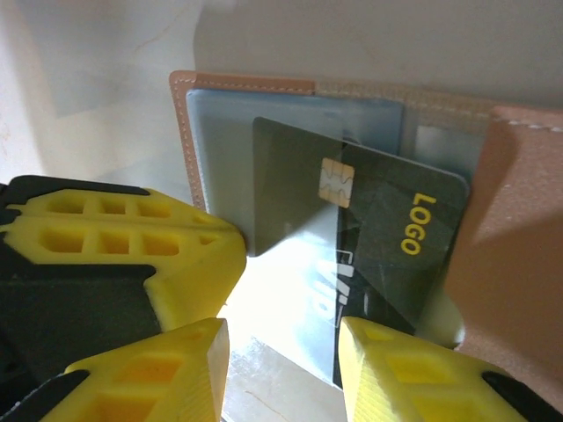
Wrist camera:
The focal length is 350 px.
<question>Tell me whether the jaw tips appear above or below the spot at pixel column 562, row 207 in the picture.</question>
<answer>below</answer>
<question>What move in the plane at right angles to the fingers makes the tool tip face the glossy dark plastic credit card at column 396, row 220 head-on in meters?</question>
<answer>right: 0.025m / up: 0.036m</answer>
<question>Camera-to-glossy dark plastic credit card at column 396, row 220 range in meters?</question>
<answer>0.077m</answer>
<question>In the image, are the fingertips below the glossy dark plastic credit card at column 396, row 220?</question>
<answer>yes</answer>
